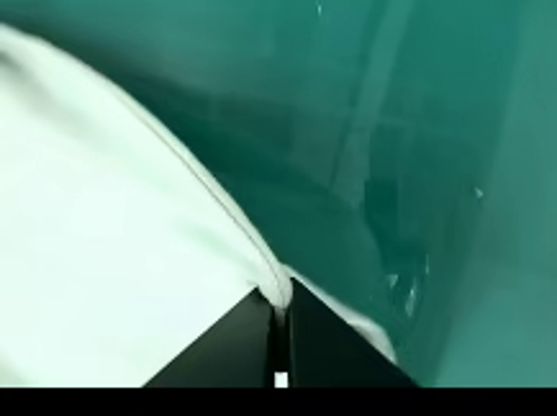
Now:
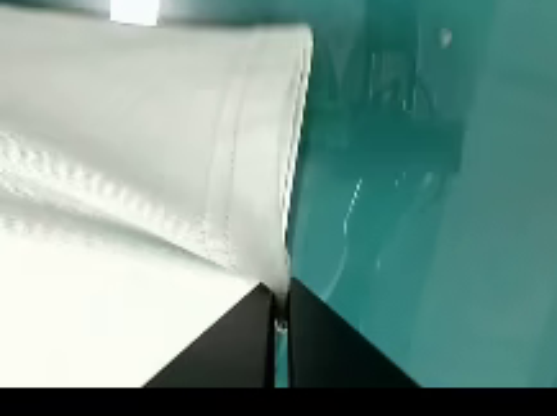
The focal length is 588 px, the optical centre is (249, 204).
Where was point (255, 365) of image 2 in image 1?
on the gripper
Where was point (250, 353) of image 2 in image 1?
on the gripper
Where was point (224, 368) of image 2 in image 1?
on the gripper
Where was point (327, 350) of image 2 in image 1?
on the gripper
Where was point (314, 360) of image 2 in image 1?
on the gripper
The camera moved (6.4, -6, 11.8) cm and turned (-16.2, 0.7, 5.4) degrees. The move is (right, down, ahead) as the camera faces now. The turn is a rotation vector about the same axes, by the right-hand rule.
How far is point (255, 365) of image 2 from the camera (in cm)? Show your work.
Match in image 1: it moves with the camera, so can't triangulate
Depth ~ 11.8 cm
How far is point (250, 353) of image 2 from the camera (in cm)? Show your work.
Match in image 1: it moves with the camera, so can't triangulate
Depth ~ 11.9 cm
